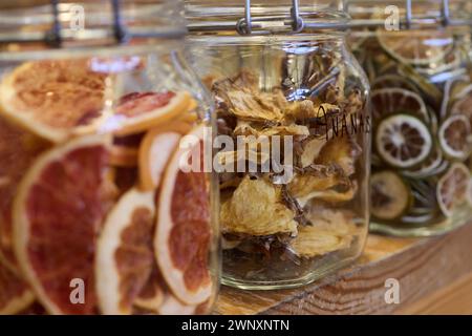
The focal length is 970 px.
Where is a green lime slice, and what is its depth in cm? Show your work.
Location: (403, 141)
Edge pixels: (376, 131), (430, 150)
Span in pixels = sqrt((430 - 376)**2 + (150 - 131)**2) = 57 px
Actual span ~ 3.9 cm
Distance from the camera = focal length * actual span / span in pixels = 970 * 3.9 / 57 = 66.4 cm
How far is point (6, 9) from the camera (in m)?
0.442
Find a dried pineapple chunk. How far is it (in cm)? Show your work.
Location: (257, 210)
Edge pixels: (222, 204), (294, 215)
Span in pixels = sqrt((294 - 222)**2 + (215 - 204)**2) = 73 px
Actual span ~ 3.9 cm
Distance from the camera = focal length * actual span / span in pixels = 970 * 3.9 / 73 = 51.8 cm
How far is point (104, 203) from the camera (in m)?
0.425
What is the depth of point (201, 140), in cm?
46.9
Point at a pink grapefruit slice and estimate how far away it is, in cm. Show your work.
Location: (63, 222)
Edge pixels: (52, 312), (73, 140)
Span in pixels = sqrt((73 - 52)**2 + (312 - 140)**2) = 173 px
Actual span ~ 7.5 cm
Distance from the camera = focal length * actual span / span in pixels = 970 * 7.5 / 173 = 42.1 cm
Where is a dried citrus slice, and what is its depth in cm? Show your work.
Location: (186, 227)
Edge pixels: (186, 302), (190, 132)
Span in pixels = sqrt((190 - 186)**2 + (302 - 132)**2) = 170 px
Actual span ~ 8.0 cm
Distance from the camera = focal length * actual span / span in pixels = 970 * 8.0 / 170 = 45.6 cm
